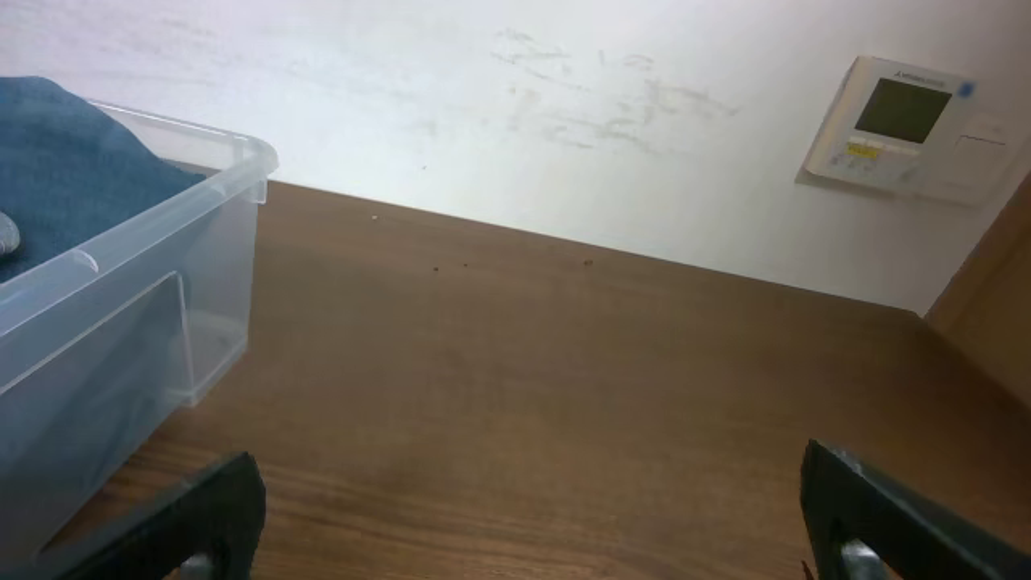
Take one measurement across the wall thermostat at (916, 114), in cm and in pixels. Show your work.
Real span ≈ 13.2 cm
Edge pixels: (899, 192), (927, 69)
Span in the image = sqrt((927 - 899)^2 + (192 - 69)^2) = 126 px
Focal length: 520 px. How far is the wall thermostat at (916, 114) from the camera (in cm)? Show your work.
Distance = focal length * real span / span in the image = 520 * 13.2 / 126 = 54.5 cm
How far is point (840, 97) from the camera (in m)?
0.557
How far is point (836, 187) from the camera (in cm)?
60.8
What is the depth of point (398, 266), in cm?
50.1
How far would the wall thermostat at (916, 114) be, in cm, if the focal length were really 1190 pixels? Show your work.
Distance = focal length * real span / span in the image = 1190 * 13.2 / 126 = 124.7 cm
